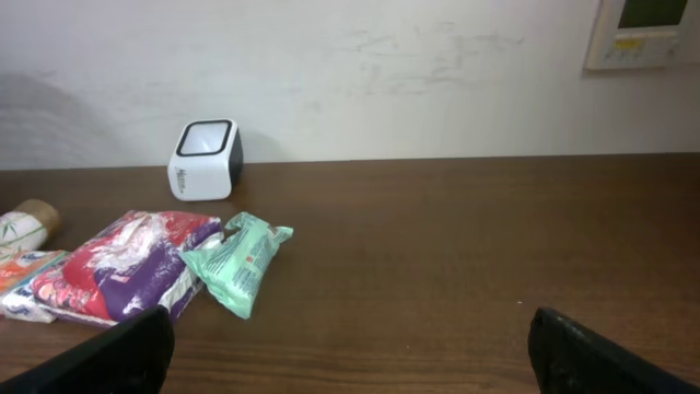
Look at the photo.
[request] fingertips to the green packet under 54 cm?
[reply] yes
